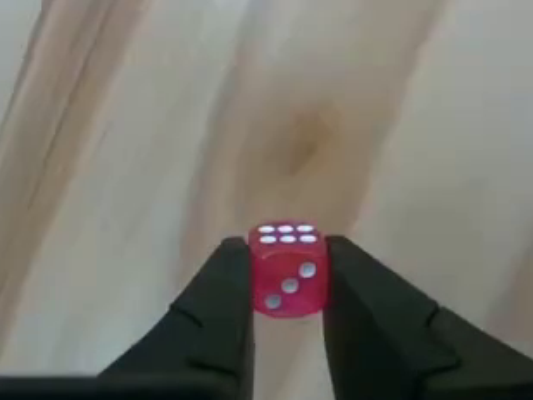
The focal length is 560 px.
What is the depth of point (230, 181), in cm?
13.3
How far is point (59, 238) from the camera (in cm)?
13.2
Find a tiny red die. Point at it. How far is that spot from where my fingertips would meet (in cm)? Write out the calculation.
Where the fingertips would meet: pixel (291, 258), depth ≈ 11.0 cm
Tiny red die: pixel (290, 259), depth ≈ 9.4 cm
Ahead = object depth − fingertip depth = 9.4 − 11.0 = -1.6 cm
Right of the fingertips ≈ -0.1 cm
Down from the fingertips ≈ -0.2 cm
Straight-line distance = √(ahead² + right² + down²) = √((-1.6)² + (-0.1)² + (-0.2)²) = 1.6 cm
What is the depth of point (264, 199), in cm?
13.5
